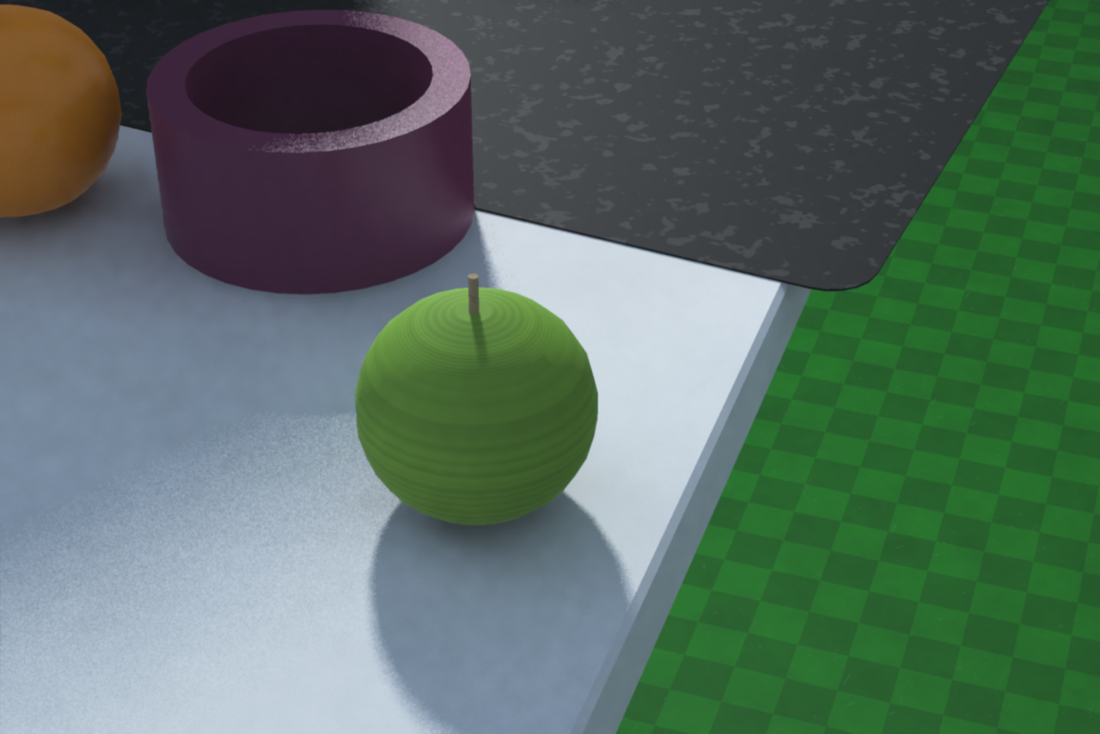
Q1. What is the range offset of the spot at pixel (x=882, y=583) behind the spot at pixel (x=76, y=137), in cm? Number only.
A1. 112.3

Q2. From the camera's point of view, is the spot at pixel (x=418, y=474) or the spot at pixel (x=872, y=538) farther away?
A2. spot at pixel (x=872, y=538)

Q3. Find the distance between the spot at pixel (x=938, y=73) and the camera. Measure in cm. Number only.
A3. 70.5

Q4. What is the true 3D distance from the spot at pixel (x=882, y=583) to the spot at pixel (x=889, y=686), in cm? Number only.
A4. 13.1

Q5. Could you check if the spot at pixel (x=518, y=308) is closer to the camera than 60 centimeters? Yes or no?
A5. Yes

